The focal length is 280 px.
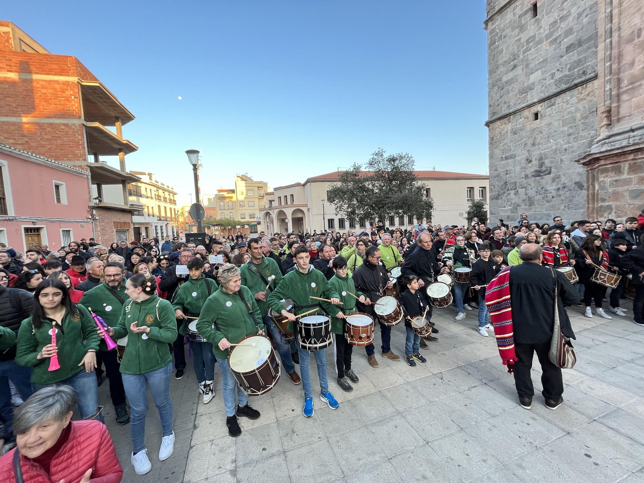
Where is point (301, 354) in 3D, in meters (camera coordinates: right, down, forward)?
(-0.25, 1.40, 3.40)

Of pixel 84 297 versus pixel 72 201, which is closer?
pixel 84 297

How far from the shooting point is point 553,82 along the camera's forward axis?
12.0 metres

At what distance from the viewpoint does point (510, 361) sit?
3.27 meters

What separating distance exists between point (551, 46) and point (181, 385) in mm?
17851

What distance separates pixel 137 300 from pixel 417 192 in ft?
85.9

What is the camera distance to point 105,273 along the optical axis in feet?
10.9

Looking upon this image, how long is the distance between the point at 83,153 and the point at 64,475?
24.6 meters

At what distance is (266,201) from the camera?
54.6m

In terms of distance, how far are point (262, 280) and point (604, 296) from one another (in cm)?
737

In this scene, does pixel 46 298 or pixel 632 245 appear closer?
pixel 46 298

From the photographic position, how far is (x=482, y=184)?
46281 mm

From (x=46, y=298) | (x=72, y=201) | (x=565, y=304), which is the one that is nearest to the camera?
(x=46, y=298)

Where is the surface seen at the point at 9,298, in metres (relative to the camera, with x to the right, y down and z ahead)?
(-3.41, 0.63, 3.00)

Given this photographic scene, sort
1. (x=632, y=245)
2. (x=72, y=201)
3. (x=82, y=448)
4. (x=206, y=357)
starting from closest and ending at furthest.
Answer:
1. (x=82, y=448)
2. (x=206, y=357)
3. (x=632, y=245)
4. (x=72, y=201)

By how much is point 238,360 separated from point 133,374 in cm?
100

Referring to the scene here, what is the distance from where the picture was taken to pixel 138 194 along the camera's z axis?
39156 mm

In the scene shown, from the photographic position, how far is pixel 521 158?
13.7m

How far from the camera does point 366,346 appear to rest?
4.48m

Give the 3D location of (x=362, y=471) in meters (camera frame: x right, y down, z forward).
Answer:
(0.37, 2.08, 2.49)

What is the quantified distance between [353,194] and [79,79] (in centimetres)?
2239

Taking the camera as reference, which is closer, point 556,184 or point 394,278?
point 394,278

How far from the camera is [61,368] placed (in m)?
2.59
